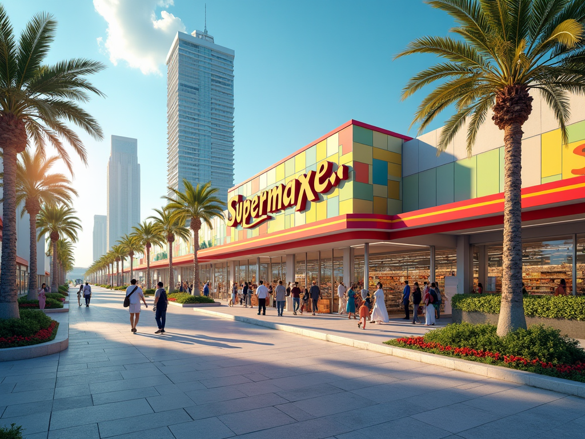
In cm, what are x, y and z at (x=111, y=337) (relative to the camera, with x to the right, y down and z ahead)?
(-637, 416, 1395)

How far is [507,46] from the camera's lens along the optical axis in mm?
10445

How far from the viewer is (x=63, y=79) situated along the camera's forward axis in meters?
14.8

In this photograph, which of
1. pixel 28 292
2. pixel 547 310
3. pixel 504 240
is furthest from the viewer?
pixel 28 292

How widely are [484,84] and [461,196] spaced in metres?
7.92

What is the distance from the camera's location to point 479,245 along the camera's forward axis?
18.6 metres

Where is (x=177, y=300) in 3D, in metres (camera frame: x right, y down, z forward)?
(-9.09, 6.39, 31.27)

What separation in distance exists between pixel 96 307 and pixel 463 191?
2641cm

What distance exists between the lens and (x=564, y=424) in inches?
216

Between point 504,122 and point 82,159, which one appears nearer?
point 504,122

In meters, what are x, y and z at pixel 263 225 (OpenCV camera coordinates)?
(-2.09, 0.43, 28.61)

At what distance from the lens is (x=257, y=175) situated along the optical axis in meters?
30.4

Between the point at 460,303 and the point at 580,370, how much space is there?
24.6 ft

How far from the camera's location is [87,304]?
2973 cm

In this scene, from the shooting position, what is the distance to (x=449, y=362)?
891 cm

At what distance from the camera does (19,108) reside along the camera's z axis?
544 inches

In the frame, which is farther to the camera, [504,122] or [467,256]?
[467,256]

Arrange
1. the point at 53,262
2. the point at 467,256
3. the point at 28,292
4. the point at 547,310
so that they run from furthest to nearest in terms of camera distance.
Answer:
1. the point at 53,262
2. the point at 28,292
3. the point at 467,256
4. the point at 547,310

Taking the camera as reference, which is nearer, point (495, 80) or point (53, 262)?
point (495, 80)

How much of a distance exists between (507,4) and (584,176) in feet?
18.0

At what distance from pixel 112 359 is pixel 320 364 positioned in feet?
17.2

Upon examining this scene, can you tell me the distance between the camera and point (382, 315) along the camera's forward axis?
16.9 meters

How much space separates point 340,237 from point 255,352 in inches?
382
